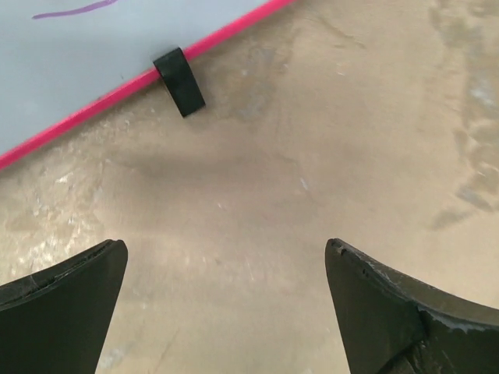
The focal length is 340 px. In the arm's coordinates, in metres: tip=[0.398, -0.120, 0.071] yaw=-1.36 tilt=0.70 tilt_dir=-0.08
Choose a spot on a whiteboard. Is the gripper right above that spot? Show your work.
Whiteboard: pixel (12, 61)
Spot straight below the gripper: (207, 218)
Offset right in the picture ≈ -0.075 m
Offset up in the picture ≈ 0.073 m
Picture right, in the arm's axes = (cos(yaw), sin(yaw)) = (cos(-1.36), sin(-1.36)) = (0.209, -0.978)
Picture up, in the arm's axes = (-sin(yaw), cos(yaw)) = (0.978, 0.209)
Move = offset right × picture right + offset up × picture up = -0.075 × (0.209, -0.978) + 0.073 × (0.978, 0.209) = (0.056, 0.089) m
Goal = tip + move = (0.398, -0.120) + (0.056, 0.089) = (0.454, -0.031) m
Distance to move = √(0.056² + 0.089²) = 0.105 m
Lined up (within 0.02 m)? 0.105 ≥ 0.02, so no
